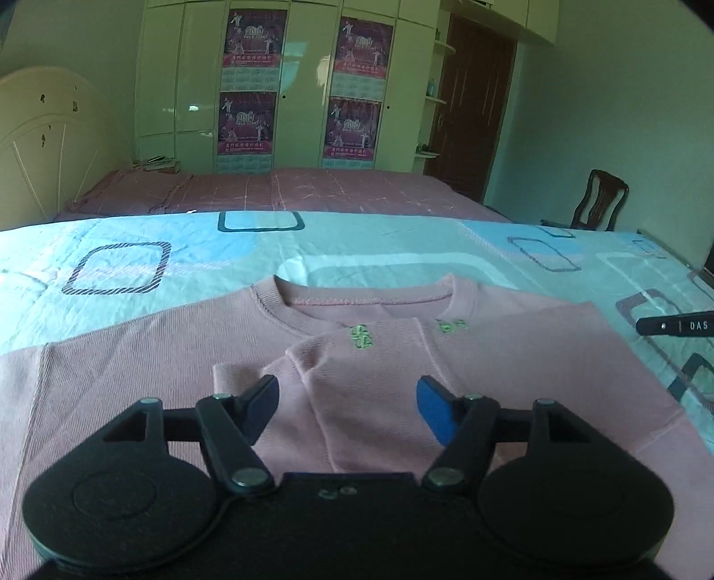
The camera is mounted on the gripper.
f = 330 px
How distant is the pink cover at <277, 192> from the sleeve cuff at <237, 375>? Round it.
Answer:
129 cm
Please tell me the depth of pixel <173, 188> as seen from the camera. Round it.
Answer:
137 cm
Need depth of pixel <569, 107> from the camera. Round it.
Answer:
210 cm
